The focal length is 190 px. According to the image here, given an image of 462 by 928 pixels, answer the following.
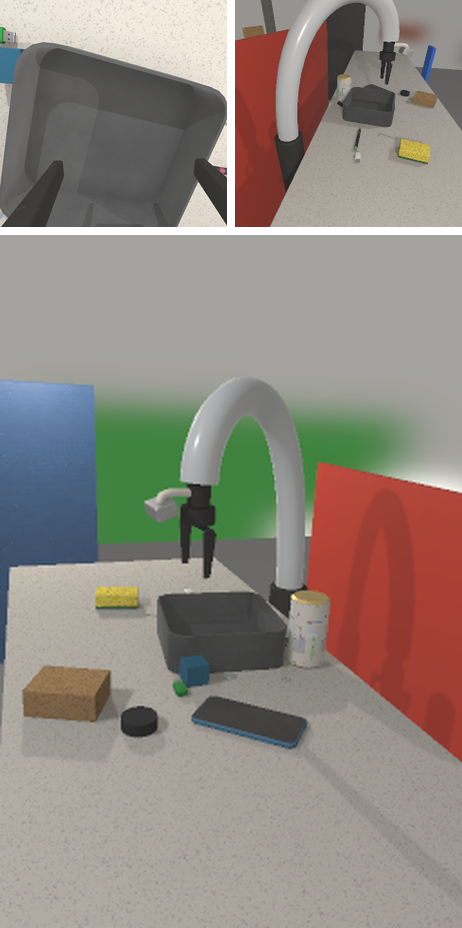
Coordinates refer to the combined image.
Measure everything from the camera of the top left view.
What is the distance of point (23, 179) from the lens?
0.879ft

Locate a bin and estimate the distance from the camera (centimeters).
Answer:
(106, 137), 26.7 centimeters

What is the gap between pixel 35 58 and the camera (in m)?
0.207

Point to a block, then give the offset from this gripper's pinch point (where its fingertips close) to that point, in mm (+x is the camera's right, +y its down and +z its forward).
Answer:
(8, 63), offset (-118, -85, 82)

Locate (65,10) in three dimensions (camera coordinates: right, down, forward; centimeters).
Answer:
(-5.4, -11.7, 22.0)

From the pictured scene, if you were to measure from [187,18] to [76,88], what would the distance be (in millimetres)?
157

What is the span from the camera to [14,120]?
0.194 meters

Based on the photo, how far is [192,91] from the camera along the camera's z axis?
254mm

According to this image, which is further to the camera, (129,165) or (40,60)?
(129,165)

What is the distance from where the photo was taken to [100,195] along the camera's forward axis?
29.6 cm

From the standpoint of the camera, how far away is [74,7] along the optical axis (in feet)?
0.720

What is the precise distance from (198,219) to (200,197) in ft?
0.146

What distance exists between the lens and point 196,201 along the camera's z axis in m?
0.314

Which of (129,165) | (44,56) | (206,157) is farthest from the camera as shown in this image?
(129,165)

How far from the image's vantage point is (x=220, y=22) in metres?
0.233

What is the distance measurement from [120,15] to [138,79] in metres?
0.078

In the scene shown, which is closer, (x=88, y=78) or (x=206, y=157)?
(x=206, y=157)

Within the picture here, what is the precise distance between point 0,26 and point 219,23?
0.848 feet

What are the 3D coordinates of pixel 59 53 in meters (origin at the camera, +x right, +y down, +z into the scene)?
(-0.065, -0.072, 0.231)
